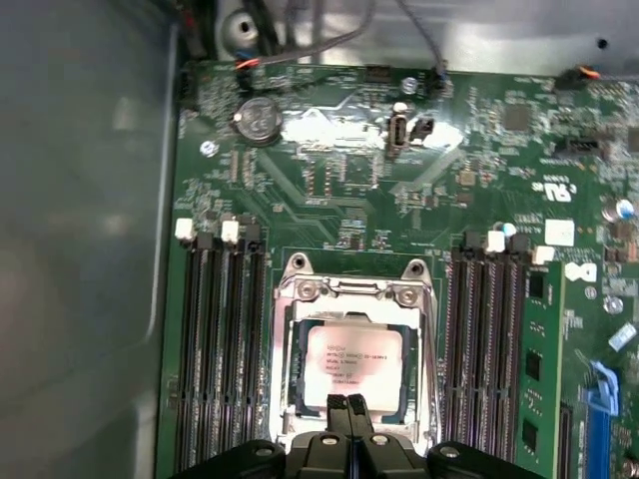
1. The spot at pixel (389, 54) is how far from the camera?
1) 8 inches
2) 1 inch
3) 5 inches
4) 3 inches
1) 8 inches
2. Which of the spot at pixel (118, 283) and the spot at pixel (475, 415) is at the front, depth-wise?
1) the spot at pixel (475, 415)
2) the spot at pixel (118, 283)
2) the spot at pixel (118, 283)
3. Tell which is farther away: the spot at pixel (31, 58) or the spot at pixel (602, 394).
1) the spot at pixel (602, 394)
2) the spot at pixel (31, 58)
1) the spot at pixel (602, 394)
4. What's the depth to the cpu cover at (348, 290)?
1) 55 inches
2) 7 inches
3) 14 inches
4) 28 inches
2) 7 inches
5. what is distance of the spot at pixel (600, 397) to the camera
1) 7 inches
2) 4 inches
1) 7 inches
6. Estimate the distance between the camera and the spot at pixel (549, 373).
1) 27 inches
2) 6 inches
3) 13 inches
2) 6 inches
